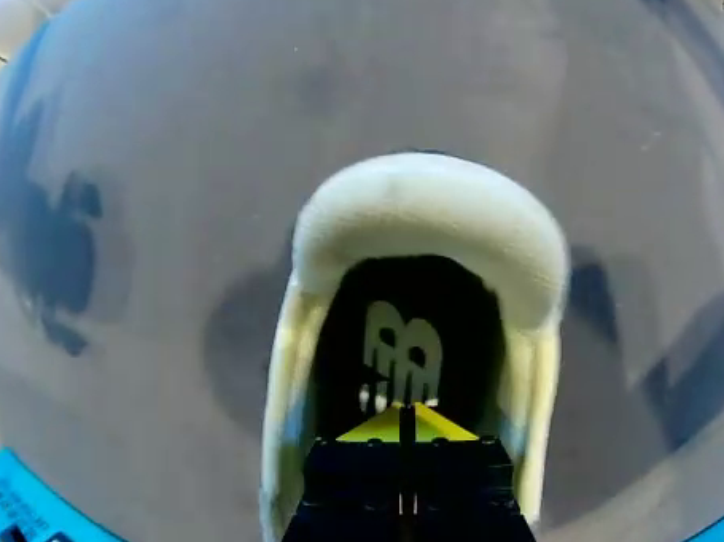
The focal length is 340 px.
<question>does the dark insole located at (x=398, y=334) exceed 5 cm in distance from the camera</question>
<answer>yes</answer>
<question>does the spot at (x=680, y=259) exceed 10 cm in distance from the camera</question>
<answer>yes</answer>
<question>does the spot at (x=481, y=151) exceed 24 cm in distance from the camera</question>
<answer>no</answer>
<question>does the spot at (x=247, y=250) exceed 8.4 cm in distance from the camera</question>
<answer>yes</answer>
